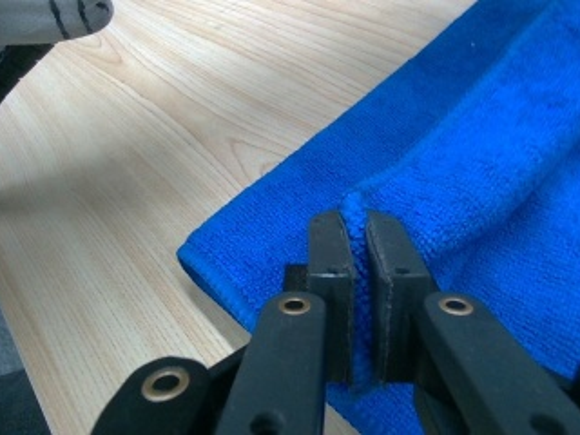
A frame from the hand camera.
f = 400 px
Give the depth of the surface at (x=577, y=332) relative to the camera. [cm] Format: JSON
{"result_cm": 10}
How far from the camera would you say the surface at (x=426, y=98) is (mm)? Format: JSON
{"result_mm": 193}
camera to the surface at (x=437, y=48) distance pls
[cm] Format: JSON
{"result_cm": 22}
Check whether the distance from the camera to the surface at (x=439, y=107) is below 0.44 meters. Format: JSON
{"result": true}
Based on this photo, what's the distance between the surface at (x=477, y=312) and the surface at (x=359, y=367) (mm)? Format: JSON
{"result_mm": 30}
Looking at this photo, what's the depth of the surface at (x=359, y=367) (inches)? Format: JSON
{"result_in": 3}
